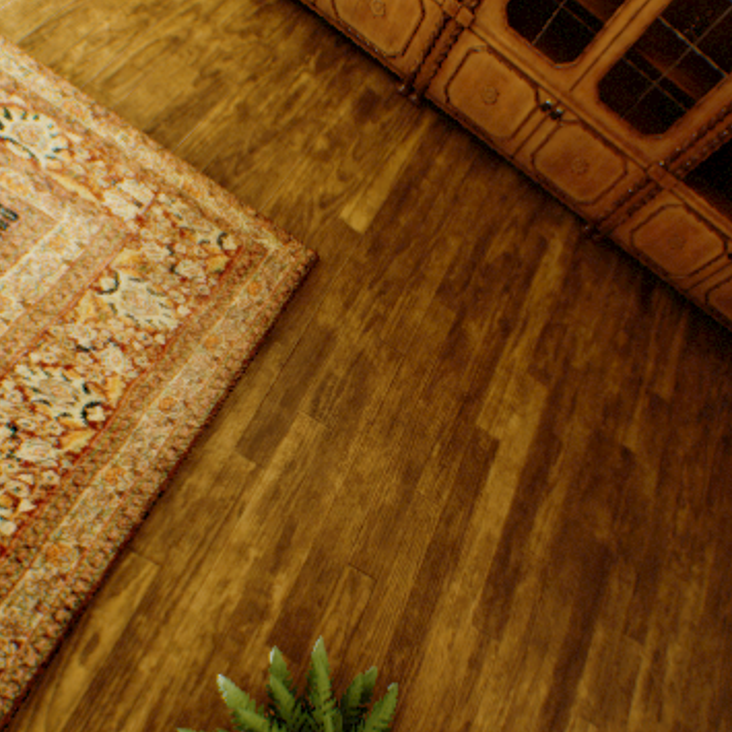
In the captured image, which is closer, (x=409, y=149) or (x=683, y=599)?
(x=683, y=599)

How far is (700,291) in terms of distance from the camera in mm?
4069

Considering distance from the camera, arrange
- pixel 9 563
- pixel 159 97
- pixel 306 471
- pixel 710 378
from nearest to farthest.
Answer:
pixel 9 563, pixel 306 471, pixel 159 97, pixel 710 378

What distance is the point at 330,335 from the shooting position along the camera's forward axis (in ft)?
10.1

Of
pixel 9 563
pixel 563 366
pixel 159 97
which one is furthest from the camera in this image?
pixel 563 366

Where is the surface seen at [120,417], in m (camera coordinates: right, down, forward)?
(-0.92, 0.20, 2.51)

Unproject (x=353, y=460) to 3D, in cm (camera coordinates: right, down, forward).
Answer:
(-5, 42, 286)

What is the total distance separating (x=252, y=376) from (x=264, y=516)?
61 centimetres

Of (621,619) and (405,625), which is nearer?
(405,625)

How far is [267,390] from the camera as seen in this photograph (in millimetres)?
2835

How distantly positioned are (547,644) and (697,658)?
0.92m

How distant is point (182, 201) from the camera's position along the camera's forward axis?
3013mm

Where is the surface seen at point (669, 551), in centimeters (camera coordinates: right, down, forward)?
(159, 98, 335)

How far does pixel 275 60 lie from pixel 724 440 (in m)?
3.35

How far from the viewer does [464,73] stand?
12.1 ft

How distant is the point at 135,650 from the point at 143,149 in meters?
2.11

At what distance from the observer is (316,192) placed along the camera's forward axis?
11.1ft

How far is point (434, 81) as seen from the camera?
3808mm

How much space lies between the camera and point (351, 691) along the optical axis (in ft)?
6.44

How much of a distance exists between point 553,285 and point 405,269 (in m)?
0.96

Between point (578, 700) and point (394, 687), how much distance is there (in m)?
1.19

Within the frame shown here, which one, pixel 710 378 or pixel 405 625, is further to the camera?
pixel 710 378

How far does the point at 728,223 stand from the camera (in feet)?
12.0
